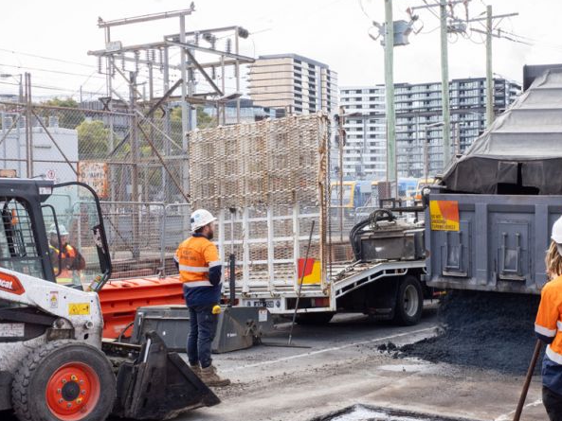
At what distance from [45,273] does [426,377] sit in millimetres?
4570

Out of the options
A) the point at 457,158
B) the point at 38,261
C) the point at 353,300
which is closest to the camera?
the point at 38,261

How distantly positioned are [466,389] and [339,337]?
13.9 feet

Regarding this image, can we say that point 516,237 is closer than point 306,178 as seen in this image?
Yes

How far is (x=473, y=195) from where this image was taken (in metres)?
10.5

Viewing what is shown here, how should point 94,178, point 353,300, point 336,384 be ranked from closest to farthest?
1. point 336,384
2. point 353,300
3. point 94,178

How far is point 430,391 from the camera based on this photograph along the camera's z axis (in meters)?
8.93

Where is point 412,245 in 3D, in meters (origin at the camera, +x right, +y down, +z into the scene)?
(2.16, 0.58, 13.99)

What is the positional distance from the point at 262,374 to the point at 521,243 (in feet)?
11.3

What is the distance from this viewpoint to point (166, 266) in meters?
17.4

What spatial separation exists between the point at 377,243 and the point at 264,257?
2.05m

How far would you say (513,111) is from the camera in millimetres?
11636

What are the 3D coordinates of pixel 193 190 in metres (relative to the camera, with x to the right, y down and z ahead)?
(-1.34, -0.30, 13.26)

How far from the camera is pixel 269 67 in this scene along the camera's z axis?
72851mm

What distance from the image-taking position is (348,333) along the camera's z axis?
532 inches

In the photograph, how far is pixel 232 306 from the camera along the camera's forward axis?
38.3 ft

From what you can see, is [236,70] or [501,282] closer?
[501,282]

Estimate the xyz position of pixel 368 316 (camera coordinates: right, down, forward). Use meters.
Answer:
(1.53, 1.86, 14.90)

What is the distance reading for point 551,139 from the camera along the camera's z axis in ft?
34.9

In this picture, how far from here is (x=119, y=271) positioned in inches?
650

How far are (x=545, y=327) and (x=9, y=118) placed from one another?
21177 millimetres

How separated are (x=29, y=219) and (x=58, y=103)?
34508mm
